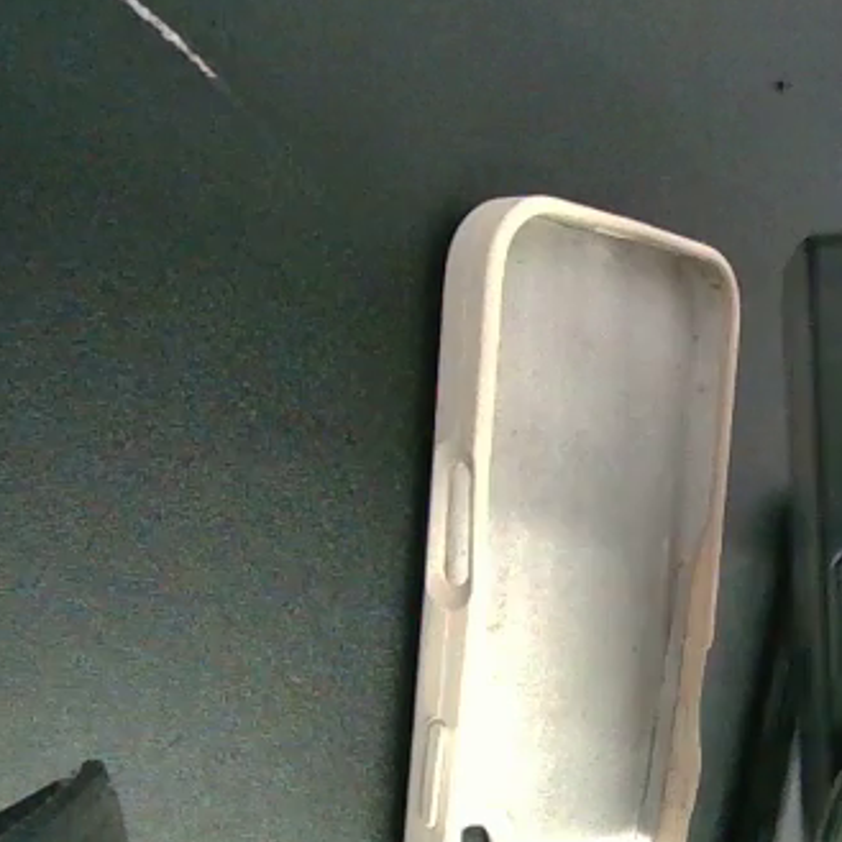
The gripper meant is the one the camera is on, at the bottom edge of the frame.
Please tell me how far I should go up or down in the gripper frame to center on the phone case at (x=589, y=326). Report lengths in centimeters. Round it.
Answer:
2 up
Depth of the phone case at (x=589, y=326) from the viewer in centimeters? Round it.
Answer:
18
